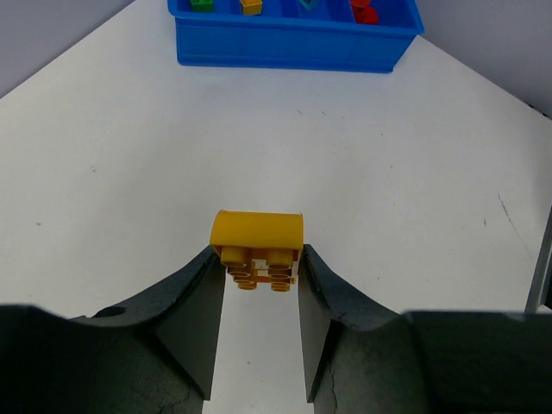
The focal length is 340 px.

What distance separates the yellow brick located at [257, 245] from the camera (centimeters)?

11.4 cm or so.

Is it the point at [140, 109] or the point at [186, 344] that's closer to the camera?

The closer one is the point at [186, 344].

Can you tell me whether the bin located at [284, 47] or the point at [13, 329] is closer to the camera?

The point at [13, 329], by the look of it.

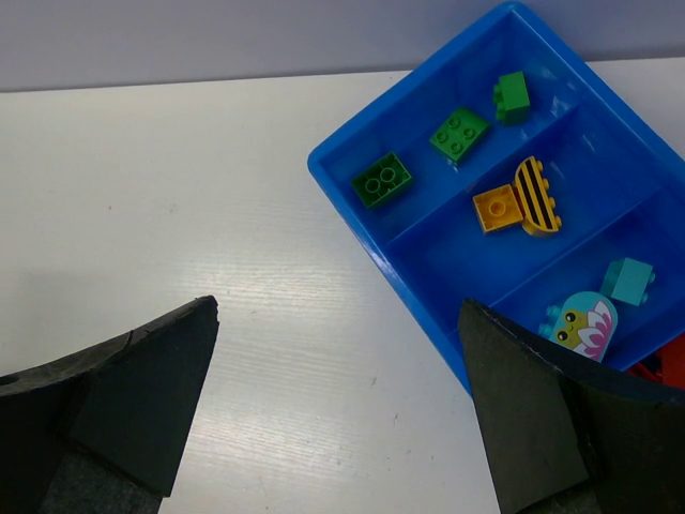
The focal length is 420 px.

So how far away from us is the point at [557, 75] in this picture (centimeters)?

It's 30.7 cm away.

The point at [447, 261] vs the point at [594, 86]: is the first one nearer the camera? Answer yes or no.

No

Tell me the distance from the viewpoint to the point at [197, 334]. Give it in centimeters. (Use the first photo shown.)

Its depth is about 9.7 cm.

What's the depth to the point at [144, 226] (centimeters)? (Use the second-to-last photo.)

Roughly 38.1 cm.

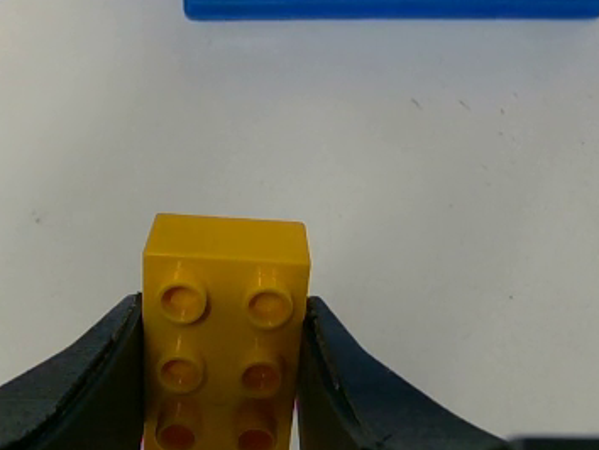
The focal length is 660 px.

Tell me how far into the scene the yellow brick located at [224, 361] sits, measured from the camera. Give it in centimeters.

Roughly 12.9 cm from the viewpoint.

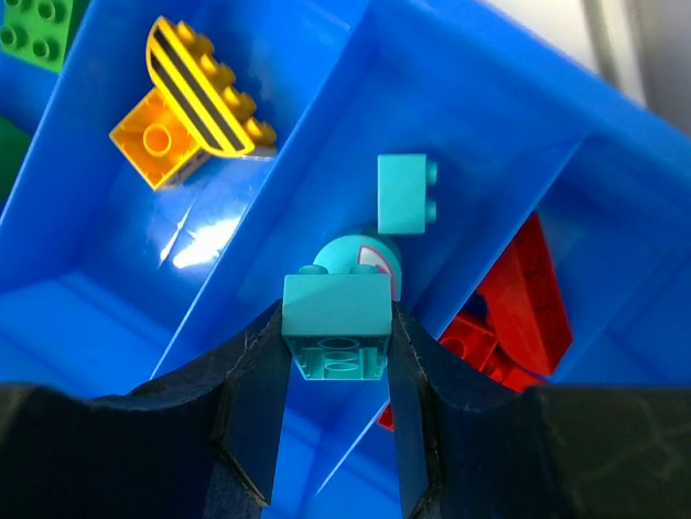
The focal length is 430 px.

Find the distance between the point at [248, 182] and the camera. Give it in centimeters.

Roughly 21.2 cm.

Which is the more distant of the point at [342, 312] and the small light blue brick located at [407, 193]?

The small light blue brick located at [407, 193] is further away.

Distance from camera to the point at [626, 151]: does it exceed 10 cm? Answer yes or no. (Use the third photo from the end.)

Yes

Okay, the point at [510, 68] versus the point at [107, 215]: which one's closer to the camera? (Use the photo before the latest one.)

Pretty sure it's the point at [107, 215].

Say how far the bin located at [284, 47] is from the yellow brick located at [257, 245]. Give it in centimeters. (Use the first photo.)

roughly 42.3 cm

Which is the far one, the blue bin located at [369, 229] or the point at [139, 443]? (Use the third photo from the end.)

Looks like the blue bin located at [369, 229].

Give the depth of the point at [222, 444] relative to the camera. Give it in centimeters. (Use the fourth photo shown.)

It's about 6.9 cm away.

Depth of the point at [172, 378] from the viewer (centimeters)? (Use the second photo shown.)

11.4 cm, roughly.

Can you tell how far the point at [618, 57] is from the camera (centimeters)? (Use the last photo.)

The camera is 20.1 cm from the point at [618, 57].

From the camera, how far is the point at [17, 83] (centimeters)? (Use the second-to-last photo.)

45.1 cm.

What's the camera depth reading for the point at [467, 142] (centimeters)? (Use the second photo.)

Somewhere near 36.1 cm.

